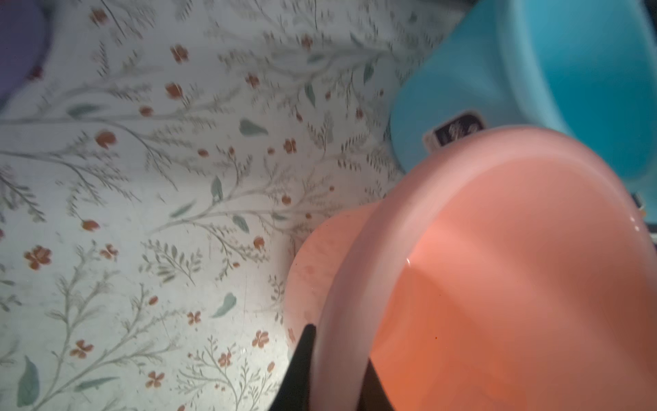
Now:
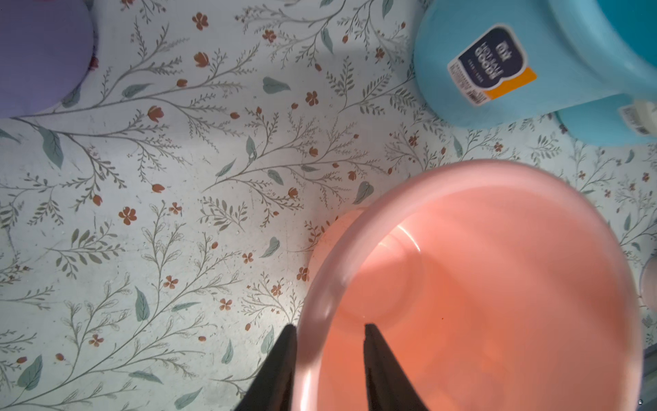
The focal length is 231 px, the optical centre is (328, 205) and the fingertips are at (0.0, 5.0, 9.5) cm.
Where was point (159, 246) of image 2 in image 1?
[76, 299]
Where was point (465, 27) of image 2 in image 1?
[441, 105]
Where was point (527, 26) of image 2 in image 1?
[496, 114]
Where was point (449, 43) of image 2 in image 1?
[425, 116]
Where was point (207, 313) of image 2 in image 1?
[127, 392]
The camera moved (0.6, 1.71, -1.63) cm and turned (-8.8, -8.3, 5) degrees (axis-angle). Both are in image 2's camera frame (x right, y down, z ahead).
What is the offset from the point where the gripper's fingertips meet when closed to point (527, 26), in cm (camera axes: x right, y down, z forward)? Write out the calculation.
In image 1: (496, 114)
Lens distortion: small
Without the rotation = (496, 114) rotated by (8.8, 8.3, -5) degrees = (560, 34)
Parallax in x = 560 - 527 = 33 px
Pixels from centre = 560 - 328 = 232 px
Depth = (focal length * move right - pixels from centre * move ahead) / parallax = (231 * 0.6 - 232 * (-1.63)) / 33 = (138.6 - (-378.16)) / 33 = 516.76 / 33 = 15.7 cm
Right of the camera: about 13.6 cm
Down from the camera: about -11.4 cm
Offset = (right, down, depth) - fingertips = (13.6, -11.4, 15.7) - (0.0, 5.0, 9.5) = (13.6, -16.4, 6.2) cm
Between the fingers? no
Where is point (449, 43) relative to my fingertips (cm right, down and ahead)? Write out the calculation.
In image 1: (425, 116)
Lens distortion: small
Without the rotation = (425, 116) rotated by (8.8, 8.3, -5) degrees = (466, 52)
Parallax in x = 466 - 449 = 17 px
Pixels from centre = 466 - 328 = 138 px
Depth = (focal length * move right - pixels from centre * move ahead) / parallax = (231 * 0.6 - 138 * (-1.63)) / 17 = (138.6 - (-224.94)) / 17 = 363.54 / 17 = 21.4 cm
Right of the camera: about 11.3 cm
Down from the camera: about -14.1 cm
Offset = (right, down, depth) - fingertips = (11.3, -14.1, 21.4) - (0.0, 5.0, 9.5) = (11.3, -19.1, 11.9) cm
Between the fingers? no
